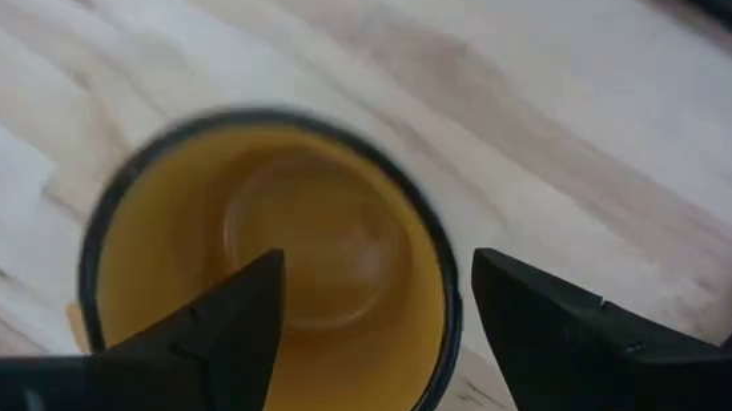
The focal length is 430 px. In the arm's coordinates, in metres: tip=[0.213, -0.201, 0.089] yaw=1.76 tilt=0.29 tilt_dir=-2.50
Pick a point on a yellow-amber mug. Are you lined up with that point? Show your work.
Yellow-amber mug: at (258, 180)
Where the gripper would land: (387, 208)
Error right in the image ~ -0.062 m
Error up in the image ~ 0.013 m
Image right, in the arm's axes = (cos(yaw), sin(yaw)) = (cos(1.76), sin(1.76)) = (-0.188, 0.982)
Image up, in the arm's axes = (-sin(yaw), cos(yaw)) = (-0.982, -0.188)
Move = error right * image right + error up * image up = -0.062 * (-0.188, 0.982) + 0.013 * (-0.982, -0.188) = (-0.001, -0.063) m
Goal = tip + move = (0.213, -0.201) + (-0.001, -0.063) = (0.212, -0.264) m
Length of the move = sqrt((-0.001)**2 + (-0.063)**2) = 0.063 m
Lined up (within 0.02 m)? 0.063 >= 0.02, so no
